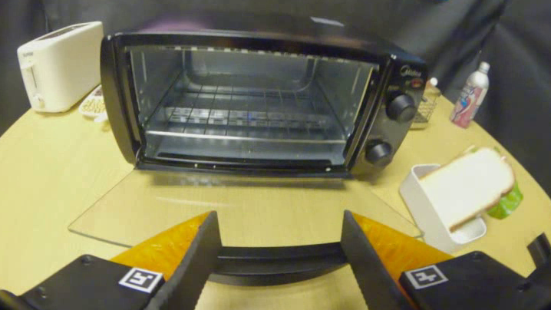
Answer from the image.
Is the bread slice seen at column 466, row 186 less than 12 cm out from the lens? (yes/no)
No
Work out how far the spot at column 101, row 246 is from the camera's viewpoint. Use centimetres. Roughly is fine.
Roughly 20 cm
how far is it the spot at column 101, row 246 to the bread slice seen at column 466, row 186
Use centimetres. Roughly is fine.
Roughly 45 cm
Estimate depth: the spot at column 387, row 25. Use centimetres. Roughly is fine.
Roughly 65 cm
I need to know which of the spot at column 472, row 84 and the spot at column 156, row 198 is farther from the camera.
The spot at column 472, row 84
Could you estimate how far the spot at column 469, row 234 is from the camera? Use centimetres. Roughly is fine.
Roughly 27 cm
I need the actual distance from the spot at column 156, row 198 to the spot at column 132, row 229, not the on-screen one. Use centimetres. Roughly is fine.
Roughly 6 cm
